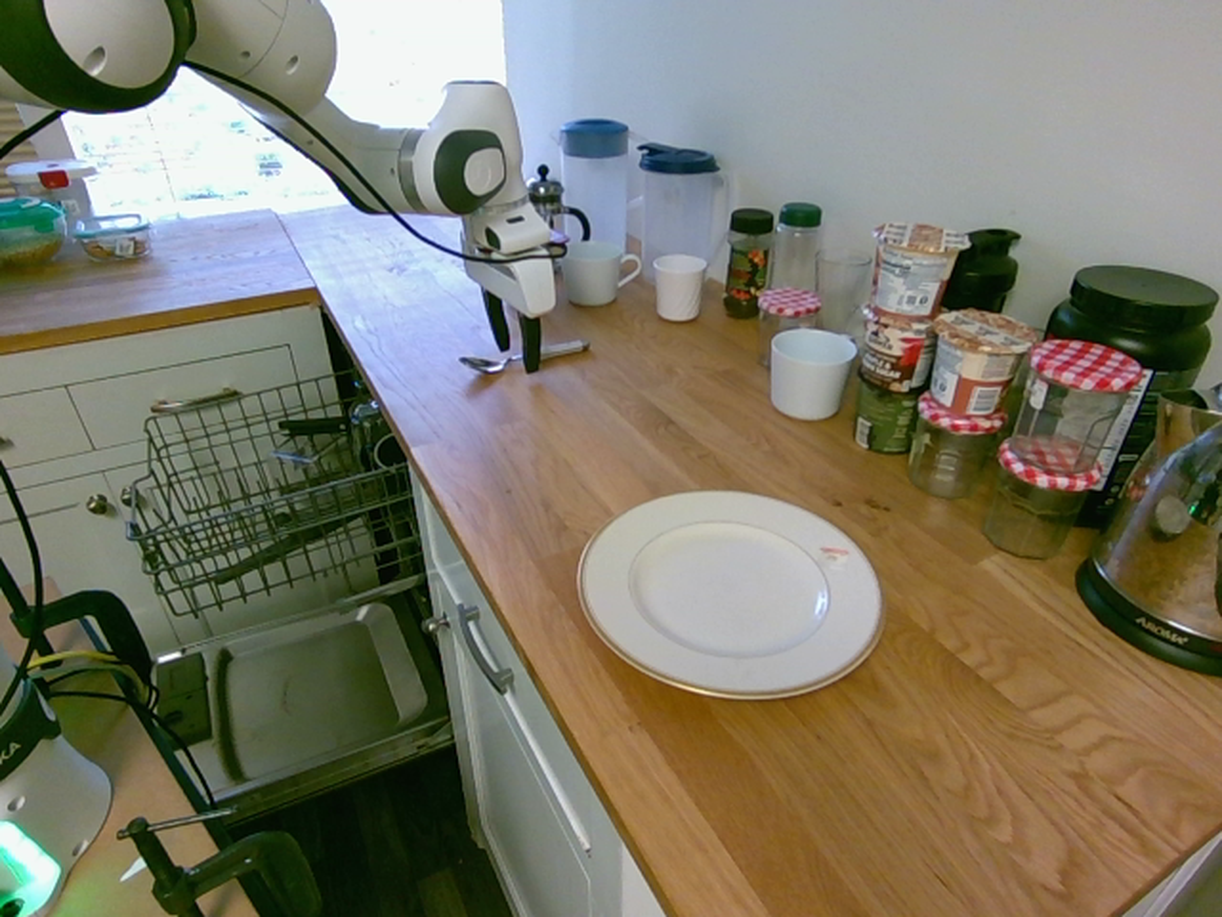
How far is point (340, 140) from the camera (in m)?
0.76
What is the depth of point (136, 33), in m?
0.42
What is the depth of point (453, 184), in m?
0.76
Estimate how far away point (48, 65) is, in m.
0.40
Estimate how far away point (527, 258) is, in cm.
85.6
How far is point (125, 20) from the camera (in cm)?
41.0
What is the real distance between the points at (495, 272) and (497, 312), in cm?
8.9
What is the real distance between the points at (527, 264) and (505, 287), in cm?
7.3
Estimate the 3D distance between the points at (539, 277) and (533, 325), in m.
0.08
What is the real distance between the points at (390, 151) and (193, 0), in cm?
27.9
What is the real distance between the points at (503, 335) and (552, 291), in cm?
17.2
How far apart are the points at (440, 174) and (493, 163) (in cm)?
7.0
